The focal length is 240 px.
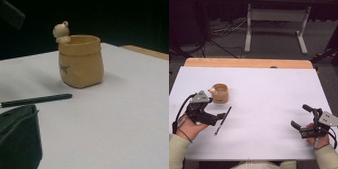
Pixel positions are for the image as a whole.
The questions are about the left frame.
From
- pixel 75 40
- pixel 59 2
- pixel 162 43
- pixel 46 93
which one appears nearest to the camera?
pixel 46 93

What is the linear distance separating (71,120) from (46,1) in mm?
859

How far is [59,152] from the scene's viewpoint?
25.5 cm

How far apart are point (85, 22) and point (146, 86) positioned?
0.879 meters

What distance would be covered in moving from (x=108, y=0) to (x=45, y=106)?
41.13 inches

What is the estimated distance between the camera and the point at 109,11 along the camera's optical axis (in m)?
1.304

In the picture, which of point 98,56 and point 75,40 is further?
point 75,40

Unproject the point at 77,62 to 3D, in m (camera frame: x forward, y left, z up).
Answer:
(0.405, 0.009, 0.036)

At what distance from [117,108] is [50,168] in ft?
0.443

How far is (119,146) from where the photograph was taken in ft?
0.827

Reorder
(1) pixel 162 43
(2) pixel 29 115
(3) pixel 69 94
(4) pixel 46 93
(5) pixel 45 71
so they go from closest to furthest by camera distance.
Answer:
(2) pixel 29 115 < (3) pixel 69 94 < (4) pixel 46 93 < (5) pixel 45 71 < (1) pixel 162 43

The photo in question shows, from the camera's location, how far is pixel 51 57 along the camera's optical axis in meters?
0.633

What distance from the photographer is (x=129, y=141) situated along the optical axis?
25.7 centimetres

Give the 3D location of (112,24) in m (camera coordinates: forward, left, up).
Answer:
(1.332, -0.155, 0.328)

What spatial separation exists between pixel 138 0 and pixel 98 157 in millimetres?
1349

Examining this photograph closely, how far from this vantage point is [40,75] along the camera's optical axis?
50.6cm

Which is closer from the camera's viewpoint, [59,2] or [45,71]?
[45,71]

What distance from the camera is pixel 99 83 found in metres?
0.437

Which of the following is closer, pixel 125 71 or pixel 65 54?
pixel 65 54

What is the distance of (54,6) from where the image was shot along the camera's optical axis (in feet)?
3.596

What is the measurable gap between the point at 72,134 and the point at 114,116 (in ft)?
0.203

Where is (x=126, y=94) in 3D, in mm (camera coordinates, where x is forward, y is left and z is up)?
(378, -67, -16)

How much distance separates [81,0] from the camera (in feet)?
3.851
